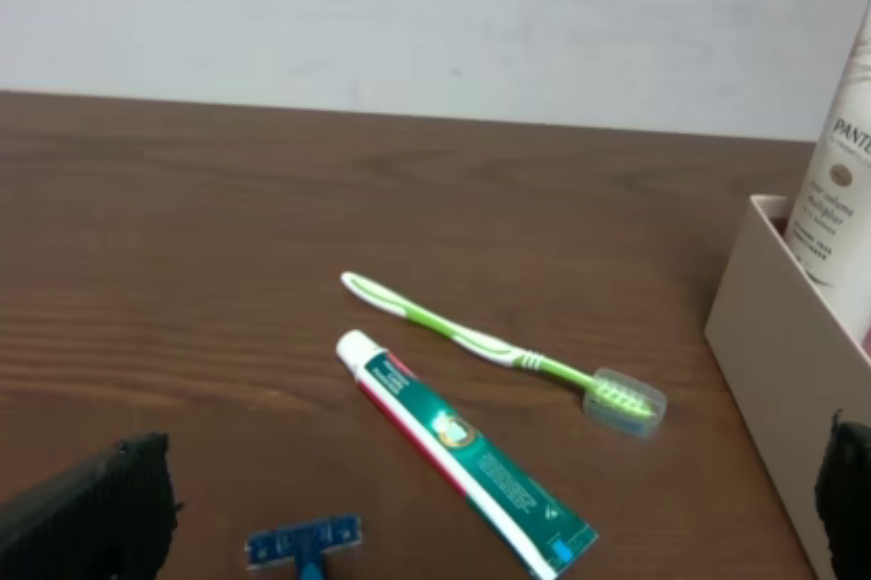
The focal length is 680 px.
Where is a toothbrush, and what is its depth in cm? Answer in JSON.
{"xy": [625, 401], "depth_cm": 31.7}
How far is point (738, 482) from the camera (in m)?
0.30
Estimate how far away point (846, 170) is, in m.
0.28
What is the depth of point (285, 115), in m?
0.59
